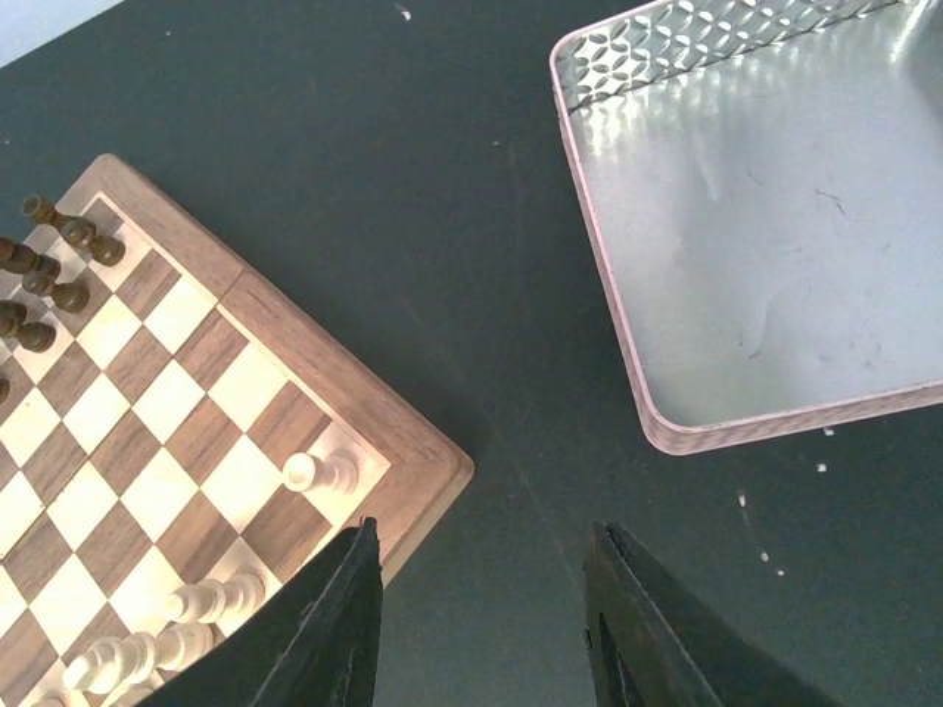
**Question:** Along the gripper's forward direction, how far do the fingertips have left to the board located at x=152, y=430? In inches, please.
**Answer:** about 5.8 inches

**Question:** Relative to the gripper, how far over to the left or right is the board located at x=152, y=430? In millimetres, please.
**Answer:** left by 149 millimetres

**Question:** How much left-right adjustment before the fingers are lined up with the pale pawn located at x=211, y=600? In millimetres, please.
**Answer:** left by 94 millimetres

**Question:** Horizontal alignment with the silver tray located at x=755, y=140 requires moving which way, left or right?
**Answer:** right

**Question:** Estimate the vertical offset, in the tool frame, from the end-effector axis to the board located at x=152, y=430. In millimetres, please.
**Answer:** down by 75 millimetres

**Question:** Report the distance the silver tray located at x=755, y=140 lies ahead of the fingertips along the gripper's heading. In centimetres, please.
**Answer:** about 19.6 centimetres

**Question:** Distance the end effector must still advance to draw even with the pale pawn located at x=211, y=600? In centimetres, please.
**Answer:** about 7.2 centimetres

